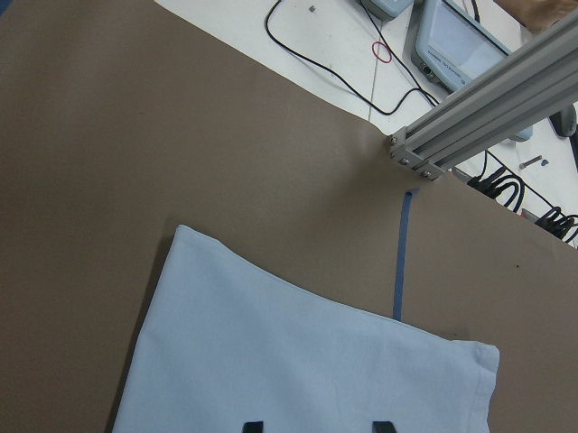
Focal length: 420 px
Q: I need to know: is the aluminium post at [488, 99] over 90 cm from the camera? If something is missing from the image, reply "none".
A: no
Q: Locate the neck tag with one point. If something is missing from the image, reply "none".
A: none
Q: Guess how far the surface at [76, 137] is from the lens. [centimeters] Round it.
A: 31
